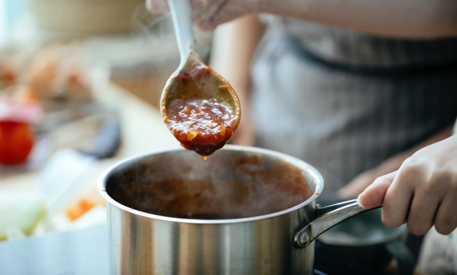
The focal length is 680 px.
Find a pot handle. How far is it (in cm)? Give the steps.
Location: (327, 220)
Endpoints: (293, 241), (380, 206)
Span in the image = √((380 − 293)² + (241 − 206)²) = 94 px
Actual span ≈ 7.2 cm
Depth = focal length × actual span ÷ span in the image = 680 × 7.2 ÷ 94 = 52.1 cm
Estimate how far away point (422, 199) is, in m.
0.518
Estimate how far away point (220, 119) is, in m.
0.629
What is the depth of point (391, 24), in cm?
71.7
